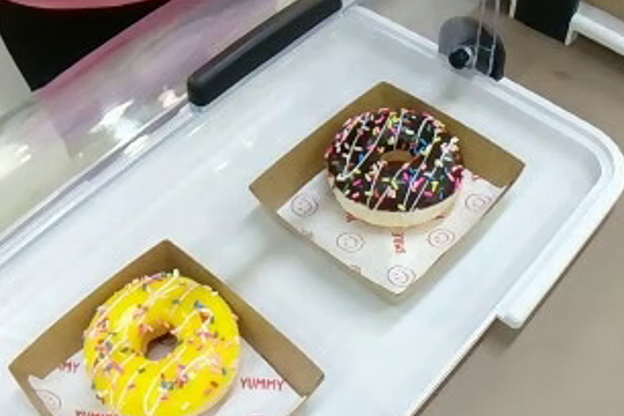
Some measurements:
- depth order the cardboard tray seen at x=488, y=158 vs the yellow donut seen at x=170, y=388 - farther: cardboard tray
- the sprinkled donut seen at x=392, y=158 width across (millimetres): 90
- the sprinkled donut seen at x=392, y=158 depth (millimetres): 487
